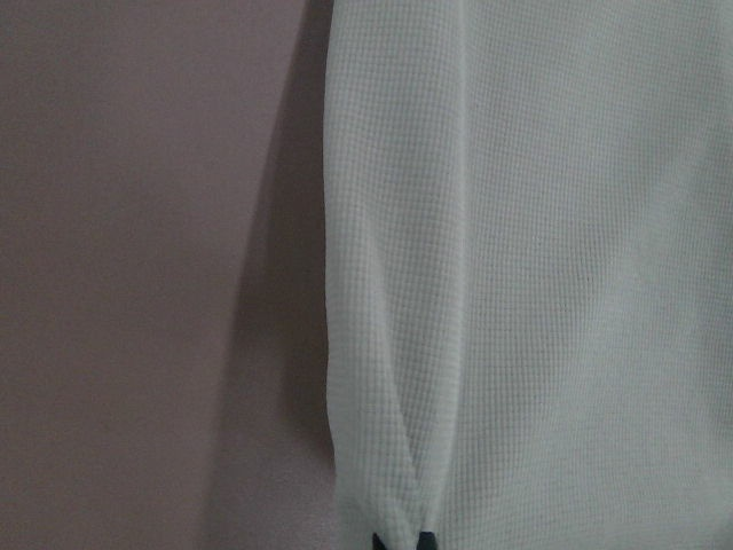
Query: How far away does the spot at pixel <651, 212> sit from the point where this was shot? Use a full sentence.
Result: The distance between the lens and the spot at pixel <651, 212> is 22.4 cm.
Query: How far are the spot at pixel <490, 133> and the spot at pixel <651, 212> from each other? Use a full sentence.
Result: distance from the spot at pixel <490, 133> to the spot at pixel <651, 212> is roughly 8.0 cm
Query: please estimate depth for the spot at pixel <490, 133>
Use a full sentence.
Result: The distance from the camera to the spot at pixel <490, 133> is 20.4 cm.
Query: Find the distance between the spot at pixel <386, 77> and the camera. Use a full sentence.
Result: By my estimate, the spot at pixel <386, 77> is 17.8 cm from the camera.
